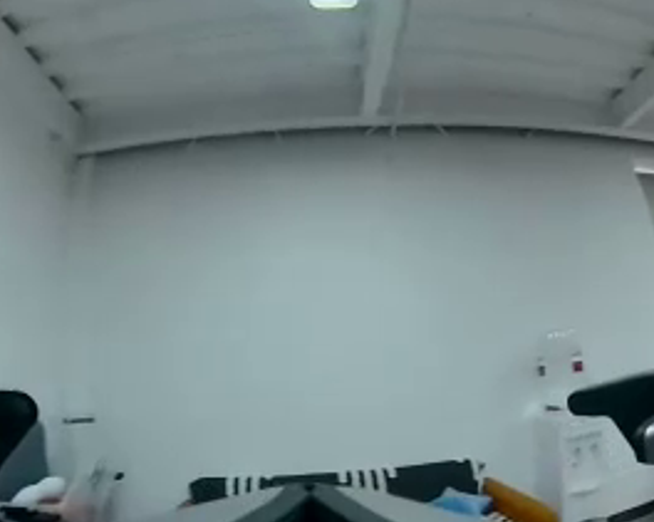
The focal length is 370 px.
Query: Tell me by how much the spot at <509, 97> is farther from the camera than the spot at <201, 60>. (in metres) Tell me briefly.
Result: Roughly 0.42 m.
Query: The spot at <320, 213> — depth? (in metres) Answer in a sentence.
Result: The spot at <320, 213> sits about 2.25 m away.
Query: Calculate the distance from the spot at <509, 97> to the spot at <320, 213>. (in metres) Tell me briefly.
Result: Looks like 1.53 m.
